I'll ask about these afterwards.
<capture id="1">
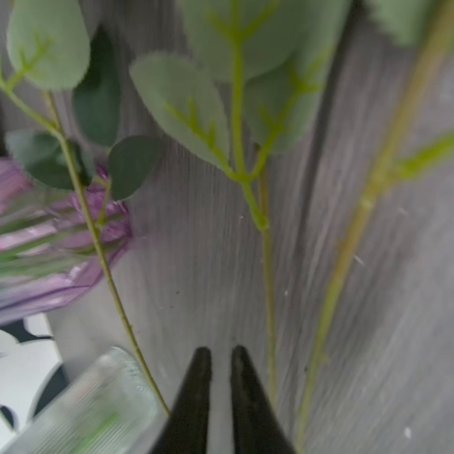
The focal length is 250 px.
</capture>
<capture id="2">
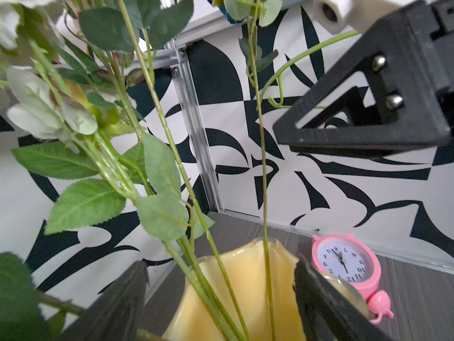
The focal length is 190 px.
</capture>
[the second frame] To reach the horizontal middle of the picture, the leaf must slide right.
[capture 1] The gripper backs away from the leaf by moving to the right.
